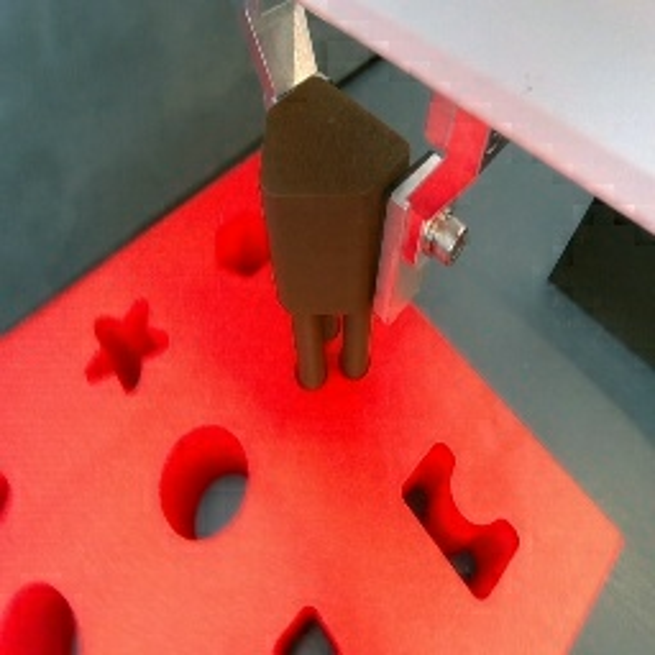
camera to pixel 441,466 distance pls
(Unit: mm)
approx. 175 mm
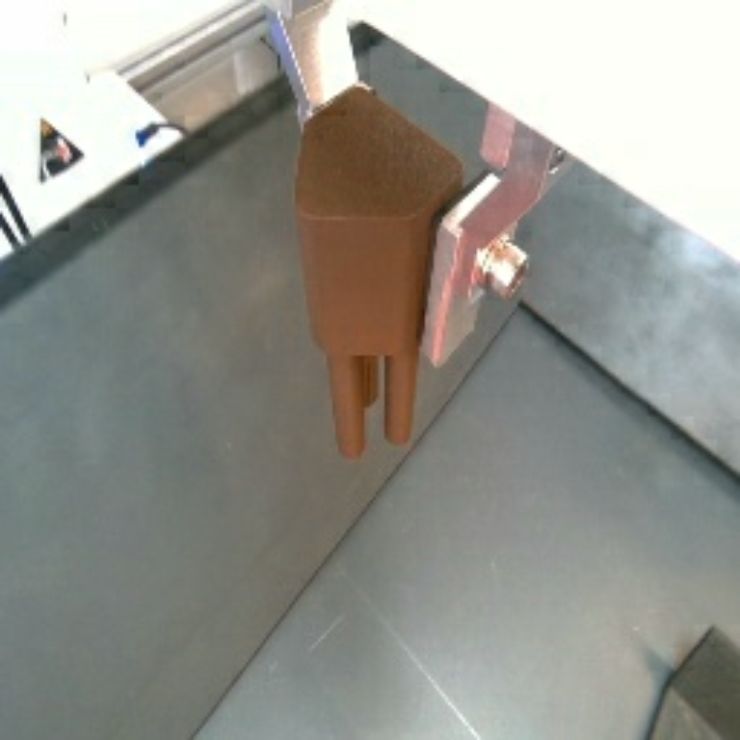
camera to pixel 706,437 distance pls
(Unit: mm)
approx. 361 mm
